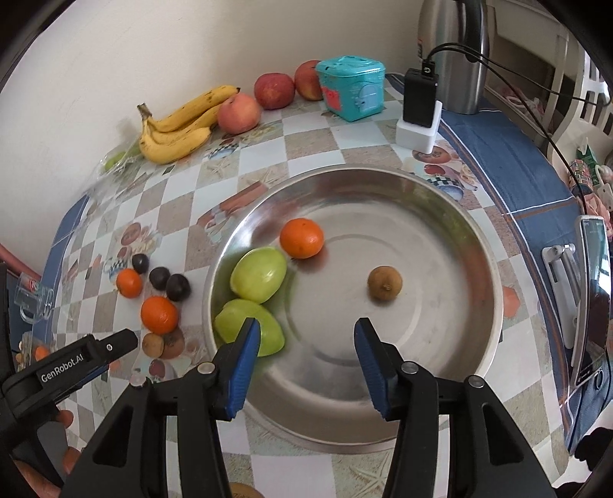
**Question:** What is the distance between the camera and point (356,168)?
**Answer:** 20.6 centimetres.

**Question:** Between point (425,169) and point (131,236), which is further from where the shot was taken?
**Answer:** Point (131,236).

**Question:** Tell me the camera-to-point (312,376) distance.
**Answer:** 16.7 centimetres.

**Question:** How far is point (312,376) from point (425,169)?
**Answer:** 24.5 centimetres.

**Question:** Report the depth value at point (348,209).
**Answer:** 22.2 centimetres.

